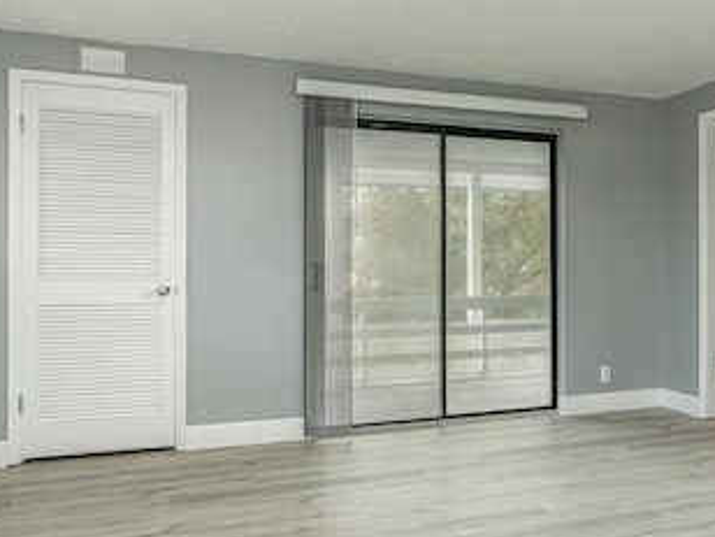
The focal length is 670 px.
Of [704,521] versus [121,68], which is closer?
[704,521]

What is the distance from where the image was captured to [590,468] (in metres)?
3.61

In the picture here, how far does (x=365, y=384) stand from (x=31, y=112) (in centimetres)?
262

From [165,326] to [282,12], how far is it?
1.98m

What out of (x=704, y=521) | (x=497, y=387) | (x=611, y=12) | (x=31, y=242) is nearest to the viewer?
(x=704, y=521)

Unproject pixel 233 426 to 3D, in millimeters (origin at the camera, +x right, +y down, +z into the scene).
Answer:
(-749, 993, 4372)

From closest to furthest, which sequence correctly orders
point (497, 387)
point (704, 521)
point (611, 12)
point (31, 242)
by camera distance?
1. point (704, 521)
2. point (611, 12)
3. point (31, 242)
4. point (497, 387)

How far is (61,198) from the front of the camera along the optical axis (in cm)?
420

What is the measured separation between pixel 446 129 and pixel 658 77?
1554 millimetres

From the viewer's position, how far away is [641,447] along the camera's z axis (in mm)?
3973

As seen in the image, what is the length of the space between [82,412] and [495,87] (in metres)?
3.43

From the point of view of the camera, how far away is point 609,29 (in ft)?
11.9

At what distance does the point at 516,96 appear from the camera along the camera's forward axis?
4.81 meters

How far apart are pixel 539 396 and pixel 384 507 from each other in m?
2.23

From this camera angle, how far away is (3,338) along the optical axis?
412cm

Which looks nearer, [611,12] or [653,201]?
[611,12]

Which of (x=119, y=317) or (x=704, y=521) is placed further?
(x=119, y=317)

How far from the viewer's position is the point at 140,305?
4290 millimetres

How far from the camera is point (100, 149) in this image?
13.9 ft

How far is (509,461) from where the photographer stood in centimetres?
381

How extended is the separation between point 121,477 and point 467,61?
3.20 meters

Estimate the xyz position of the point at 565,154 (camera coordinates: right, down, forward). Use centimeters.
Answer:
(159, -86, 491)

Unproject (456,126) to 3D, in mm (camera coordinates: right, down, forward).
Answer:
(730, -1017, 4771)
